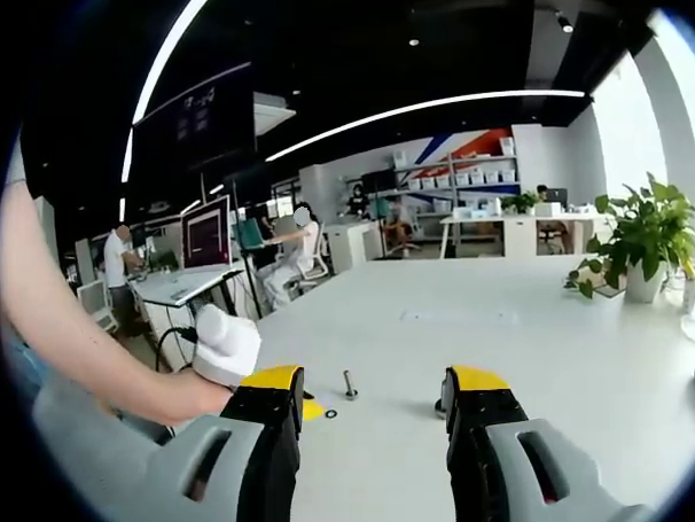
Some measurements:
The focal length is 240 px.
Prompt: How far apart are point (554, 350) and point (562, 269) in real space, point to point? A rough figure will do.
Response: 23 in

Prompt: Where along the depth axis is point (554, 350), counting from the camera? A rough figure will do.
Response: 13 in

Prompt: between point (546, 360) and point (414, 195) which is further from camera
Response: Point (414, 195)

Prompt: What distance is point (428, 306) from the camera at? A rough figure will do.
Response: 26 in

